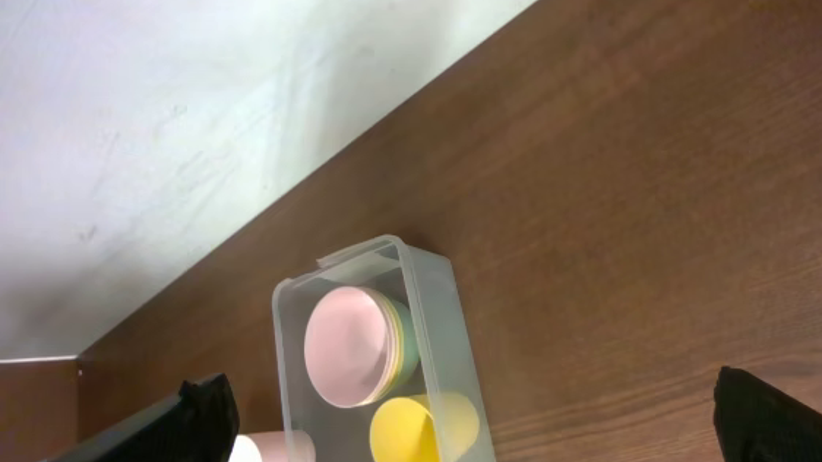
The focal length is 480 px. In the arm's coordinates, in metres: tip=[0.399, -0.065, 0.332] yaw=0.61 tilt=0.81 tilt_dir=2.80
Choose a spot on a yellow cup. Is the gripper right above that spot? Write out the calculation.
Yellow cup: at (404, 451)
Where the gripper would land: (688, 343)
Offset right in the picture ≈ -0.224 m
Offset up in the picture ≈ -0.095 m
Picture right, in the arm's axes = (cos(yaw), sin(yaw)) = (cos(0.61), sin(0.61)) = (0.820, 0.573)
Picture up, in the arm's axes = (-sin(yaw), cos(yaw)) = (-0.573, 0.820)
Move = offset right * picture right + offset up * picture up = -0.224 * (0.820, 0.573) + (-0.095) * (-0.573, 0.820) = (-0.129, -0.206) m
Goal = tip + move = (0.399, -0.065) + (-0.129, -0.206) = (0.270, -0.271) m
Length of the move = sqrt((-0.129)^2 + (-0.206)^2) = 0.243 m
Lined up (within 0.02 m)? 0.243 >= 0.02, so no
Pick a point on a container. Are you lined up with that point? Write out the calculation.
Container: at (382, 263)
Where the gripper would land: (688, 343)
Offset right in the picture ≈ -0.276 m
Offset up in the picture ≈ 0.075 m
Picture right, in the arm's axes = (cos(yaw), sin(yaw)) = (cos(0.61), sin(0.61)) = (0.820, 0.573)
Picture up, in the arm's axes = (-sin(yaw), cos(yaw)) = (-0.573, 0.820)
Move = offset right * picture right + offset up * picture up = -0.276 * (0.820, 0.573) + 0.075 * (-0.573, 0.820) = (-0.269, -0.097) m
Goal = tip + move = (0.399, -0.065) + (-0.269, -0.097) = (0.130, -0.162) m
Length of the move = sqrt((-0.269)^2 + (-0.097)^2) = 0.286 m
Lined up (within 0.02 m)? 0.286 >= 0.02, so no
